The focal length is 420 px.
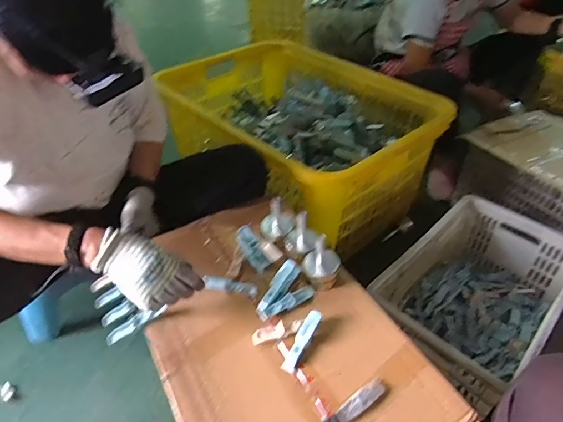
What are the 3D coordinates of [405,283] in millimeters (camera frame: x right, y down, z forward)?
(341, 199, 1148)

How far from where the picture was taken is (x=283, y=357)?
66.1cm

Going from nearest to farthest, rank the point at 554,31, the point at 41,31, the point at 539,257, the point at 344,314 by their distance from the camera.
the point at 41,31, the point at 344,314, the point at 539,257, the point at 554,31

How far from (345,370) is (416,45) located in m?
1.163

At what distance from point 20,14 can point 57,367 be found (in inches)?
32.36

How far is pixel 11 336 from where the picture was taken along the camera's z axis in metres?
1.075

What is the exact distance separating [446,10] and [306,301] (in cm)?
122.9

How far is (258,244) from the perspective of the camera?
817mm

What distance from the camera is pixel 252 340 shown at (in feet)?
2.220

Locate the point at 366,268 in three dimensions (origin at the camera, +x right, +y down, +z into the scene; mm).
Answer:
(274, 184, 1350)

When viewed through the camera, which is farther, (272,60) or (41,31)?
(272,60)

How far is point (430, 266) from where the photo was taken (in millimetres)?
1120

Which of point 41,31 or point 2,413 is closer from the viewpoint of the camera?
point 41,31

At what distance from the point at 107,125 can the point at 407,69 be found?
1063mm

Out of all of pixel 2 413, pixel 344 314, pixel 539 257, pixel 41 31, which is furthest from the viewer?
pixel 539 257

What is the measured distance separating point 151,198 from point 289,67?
91.5 cm

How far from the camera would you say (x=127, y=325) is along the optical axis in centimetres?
69.4

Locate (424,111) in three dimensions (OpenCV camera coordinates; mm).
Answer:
(436, -303, 1262)

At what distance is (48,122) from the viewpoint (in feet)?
2.447

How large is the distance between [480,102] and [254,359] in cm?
129.6

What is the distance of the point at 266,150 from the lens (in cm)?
100.4

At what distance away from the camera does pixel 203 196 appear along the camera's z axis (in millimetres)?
973
